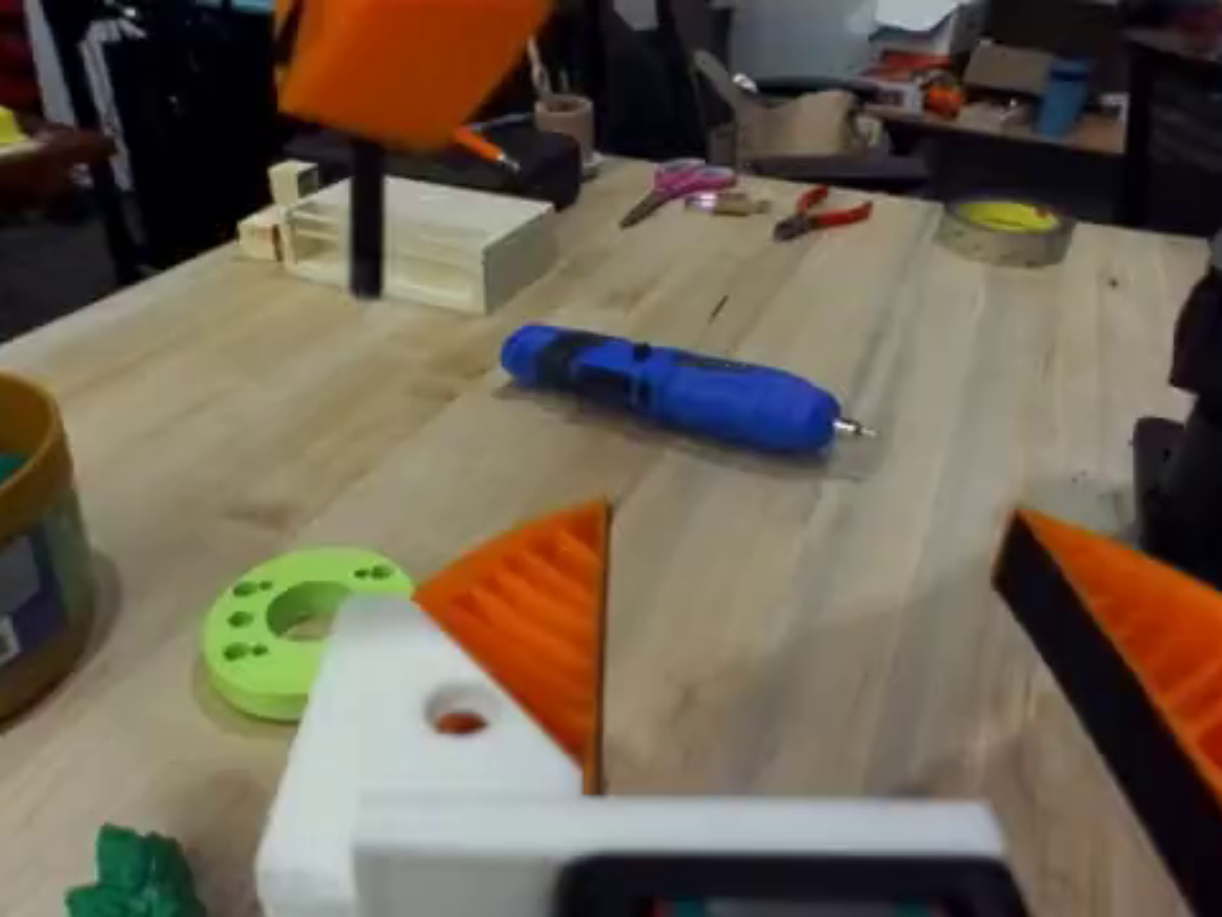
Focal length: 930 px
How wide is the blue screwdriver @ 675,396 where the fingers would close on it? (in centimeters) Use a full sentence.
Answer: In reality, the blue screwdriver @ 675,396 is 5 centimeters wide.
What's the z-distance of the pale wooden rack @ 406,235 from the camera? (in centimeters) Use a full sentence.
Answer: The distance between the lens and the pale wooden rack @ 406,235 is 70 centimeters.
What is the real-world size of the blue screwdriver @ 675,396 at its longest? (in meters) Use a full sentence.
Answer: The physical length of the blue screwdriver @ 675,396 comes to roughly 0.23 meters.
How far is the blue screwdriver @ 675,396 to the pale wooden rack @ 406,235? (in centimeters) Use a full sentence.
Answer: The 3D distance between the blue screwdriver @ 675,396 and the pale wooden rack @ 406,235 comes to 29 centimeters.
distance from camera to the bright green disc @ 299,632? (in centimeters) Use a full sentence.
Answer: Relative to the camera, the bright green disc @ 299,632 sits at a depth of 40 centimeters.
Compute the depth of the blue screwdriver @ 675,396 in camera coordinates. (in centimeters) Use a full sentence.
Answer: Measured from the camera, the blue screwdriver @ 675,396 is 52 centimeters away.
